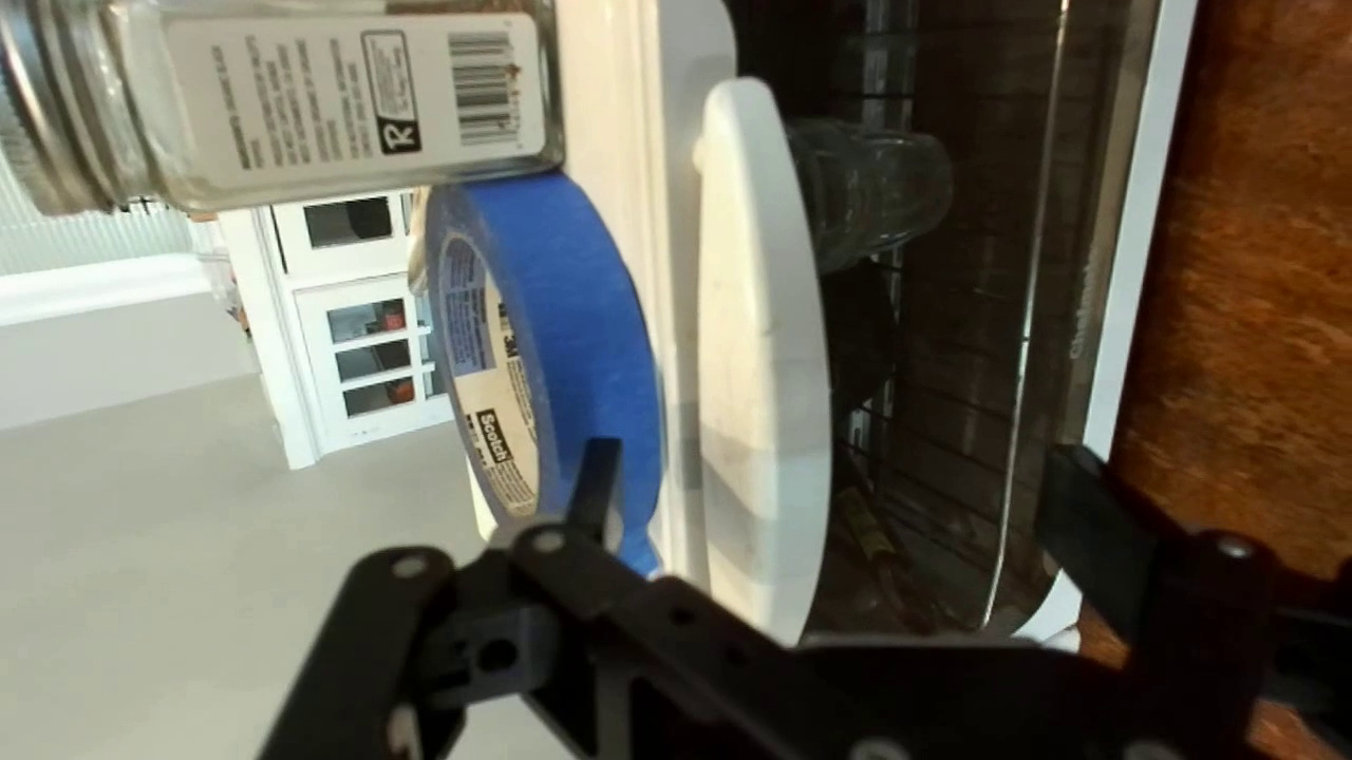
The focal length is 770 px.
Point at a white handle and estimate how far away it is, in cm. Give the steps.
Location: (767, 359)
Opposite edges: (696, 359), (827, 362)
Apparent size = √((827 - 696)² + (362 - 359)²) = 131 px
Real size ≈ 2.7 cm
Distance from the camera = focal length · real size / apparent size = 770 · 2.7 / 131 = 15.9 cm
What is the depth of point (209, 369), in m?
2.164
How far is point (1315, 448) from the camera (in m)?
0.244
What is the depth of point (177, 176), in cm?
14.7
